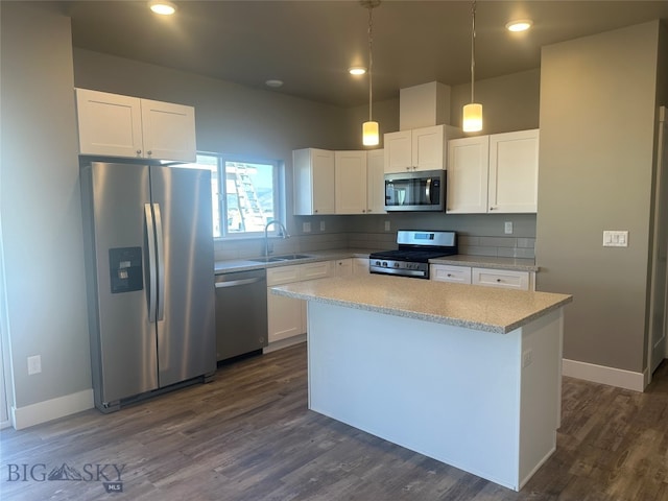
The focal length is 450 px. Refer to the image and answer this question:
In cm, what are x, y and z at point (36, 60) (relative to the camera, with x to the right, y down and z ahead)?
(-192, -123, 291)

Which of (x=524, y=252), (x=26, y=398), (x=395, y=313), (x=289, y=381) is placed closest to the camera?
(x=395, y=313)

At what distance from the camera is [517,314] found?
2.10 metres

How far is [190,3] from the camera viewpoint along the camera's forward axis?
2.85 meters

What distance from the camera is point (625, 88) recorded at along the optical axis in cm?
335

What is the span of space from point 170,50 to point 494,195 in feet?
10.2

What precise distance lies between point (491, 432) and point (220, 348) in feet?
8.11

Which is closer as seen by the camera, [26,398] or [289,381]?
[26,398]

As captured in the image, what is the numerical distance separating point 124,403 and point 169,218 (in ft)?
4.53

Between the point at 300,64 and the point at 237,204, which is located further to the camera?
the point at 237,204

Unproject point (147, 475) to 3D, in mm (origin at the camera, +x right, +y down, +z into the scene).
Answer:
(-995, 1201, 2416)

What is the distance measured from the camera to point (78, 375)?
320 cm

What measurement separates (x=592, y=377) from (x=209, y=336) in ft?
10.3

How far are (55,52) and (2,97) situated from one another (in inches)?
18.2

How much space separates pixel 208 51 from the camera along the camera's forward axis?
3.69 metres

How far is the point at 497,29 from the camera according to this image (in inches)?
130

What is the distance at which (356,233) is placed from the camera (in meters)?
6.03

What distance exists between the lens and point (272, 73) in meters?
4.31

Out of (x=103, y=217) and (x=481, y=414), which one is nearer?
(x=481, y=414)

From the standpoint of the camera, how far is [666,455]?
2.56 metres

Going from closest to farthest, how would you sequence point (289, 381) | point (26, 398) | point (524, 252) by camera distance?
point (26, 398) < point (289, 381) < point (524, 252)

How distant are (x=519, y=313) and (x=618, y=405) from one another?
177 centimetres

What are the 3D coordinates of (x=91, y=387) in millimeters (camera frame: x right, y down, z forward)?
(-1743, 986, 3250)
